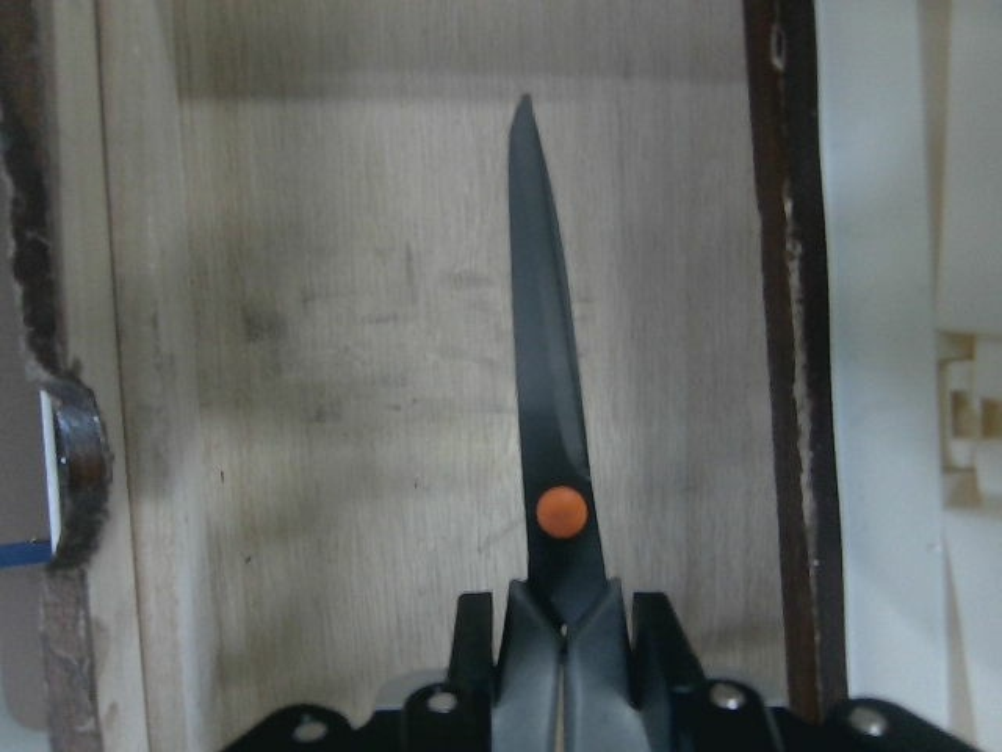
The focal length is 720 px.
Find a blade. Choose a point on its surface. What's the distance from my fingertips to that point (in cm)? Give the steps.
Where the fingertips would meet: at (561, 638), depth ≈ 16.0 cm
Blade: at (565, 567), depth ≈ 14.7 cm
Ahead = object depth - fingertip depth = 14.7 - 16.0 = -1.3 cm
Right of the fingertips ≈ 0.0 cm
Down from the fingertips ≈ -1.9 cm
Straight-line distance = √(ahead² + right² + down²) = √((-1.3)² + 0.0² + (-1.9)²) = 2.3 cm
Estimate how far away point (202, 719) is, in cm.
20.4
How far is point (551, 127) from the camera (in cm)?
23.7
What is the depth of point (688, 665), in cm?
12.5
